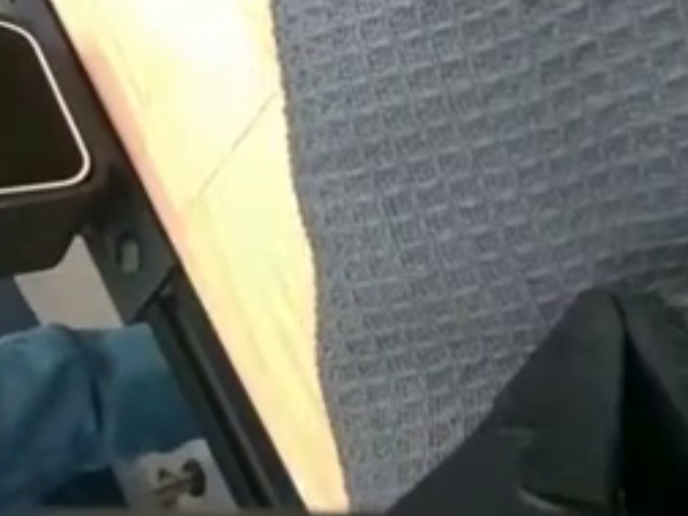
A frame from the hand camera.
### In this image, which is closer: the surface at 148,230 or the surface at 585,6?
surface at 585,6

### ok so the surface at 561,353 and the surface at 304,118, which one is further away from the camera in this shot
surface at 304,118

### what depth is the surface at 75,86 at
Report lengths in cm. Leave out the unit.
20

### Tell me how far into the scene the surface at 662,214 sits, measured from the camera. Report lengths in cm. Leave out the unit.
10

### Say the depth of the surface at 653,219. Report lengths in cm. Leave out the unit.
10

